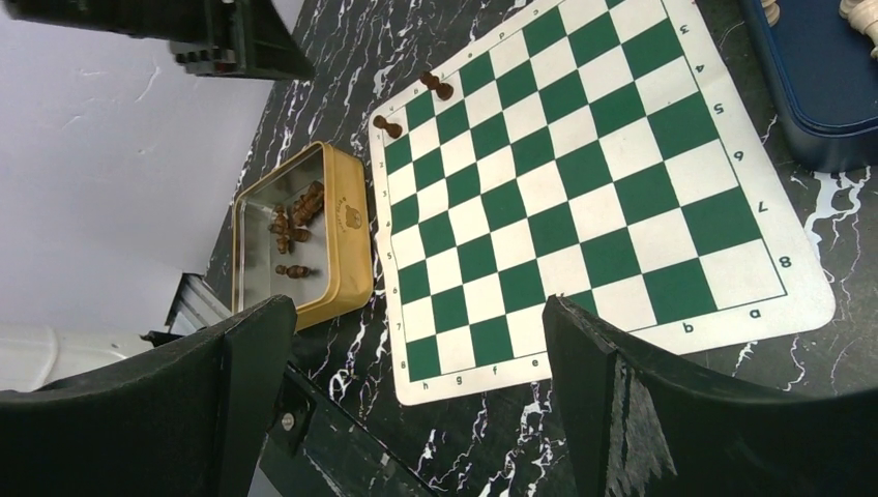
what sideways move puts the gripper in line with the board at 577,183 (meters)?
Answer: Right 0.119 meters
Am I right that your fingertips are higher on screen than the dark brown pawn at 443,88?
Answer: No
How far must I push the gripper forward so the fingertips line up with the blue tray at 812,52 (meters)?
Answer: Approximately 0.188 meters
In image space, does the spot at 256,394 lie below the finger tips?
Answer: Yes
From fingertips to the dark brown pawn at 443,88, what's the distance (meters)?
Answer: Approximately 0.358 meters
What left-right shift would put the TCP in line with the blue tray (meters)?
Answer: Right 0.242 meters
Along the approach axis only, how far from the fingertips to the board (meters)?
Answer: Approximately 0.187 meters
